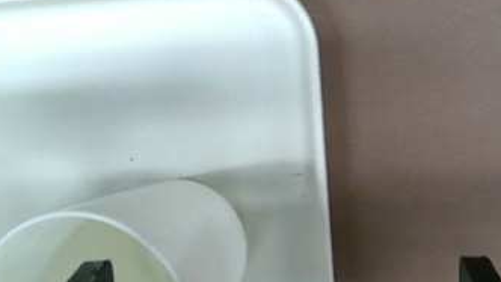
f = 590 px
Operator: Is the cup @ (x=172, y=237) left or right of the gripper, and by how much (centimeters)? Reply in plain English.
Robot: 3.8 centimetres to the left to line up with the cup @ (x=172, y=237).
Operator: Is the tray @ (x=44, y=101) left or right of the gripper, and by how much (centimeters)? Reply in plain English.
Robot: 11.5 centimetres to the left to line up with the tray.
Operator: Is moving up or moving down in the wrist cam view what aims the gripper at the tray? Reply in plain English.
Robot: It's up.
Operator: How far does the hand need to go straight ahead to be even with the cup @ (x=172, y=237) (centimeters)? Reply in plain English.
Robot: Approx. 2.4 centimetres.
